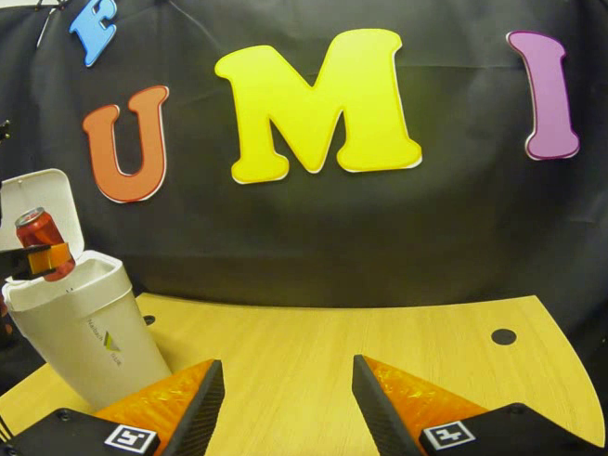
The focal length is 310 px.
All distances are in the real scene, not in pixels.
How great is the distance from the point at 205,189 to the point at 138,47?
47.2 centimetres

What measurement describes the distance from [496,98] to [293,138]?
0.40m

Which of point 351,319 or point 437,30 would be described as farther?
point 351,319

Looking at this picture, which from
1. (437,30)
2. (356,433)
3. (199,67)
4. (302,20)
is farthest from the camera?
(199,67)

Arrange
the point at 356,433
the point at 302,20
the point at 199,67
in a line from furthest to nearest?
the point at 199,67
the point at 302,20
the point at 356,433

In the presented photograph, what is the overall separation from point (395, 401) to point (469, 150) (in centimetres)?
50.6

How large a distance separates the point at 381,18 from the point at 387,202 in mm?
417

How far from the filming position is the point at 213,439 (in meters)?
0.33

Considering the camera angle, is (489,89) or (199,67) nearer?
(489,89)

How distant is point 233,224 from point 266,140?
21.3 cm

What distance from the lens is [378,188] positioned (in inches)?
20.74

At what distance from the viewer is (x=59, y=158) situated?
68.8cm

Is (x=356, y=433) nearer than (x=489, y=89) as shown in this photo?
Yes

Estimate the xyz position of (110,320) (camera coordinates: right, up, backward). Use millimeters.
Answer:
(-272, -150, -337)

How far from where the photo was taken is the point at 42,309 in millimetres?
246

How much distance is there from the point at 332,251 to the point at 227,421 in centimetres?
41.5

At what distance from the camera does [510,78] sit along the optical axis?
0.39 metres

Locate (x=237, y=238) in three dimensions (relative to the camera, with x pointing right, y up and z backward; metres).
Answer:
(-0.145, -0.025, -0.634)

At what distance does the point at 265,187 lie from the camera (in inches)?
22.72

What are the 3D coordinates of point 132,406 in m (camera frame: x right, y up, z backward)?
(-0.068, -0.082, -0.084)

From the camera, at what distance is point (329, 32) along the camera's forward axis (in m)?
0.45

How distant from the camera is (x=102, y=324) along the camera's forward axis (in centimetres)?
32.3

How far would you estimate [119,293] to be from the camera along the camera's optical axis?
0.35 m
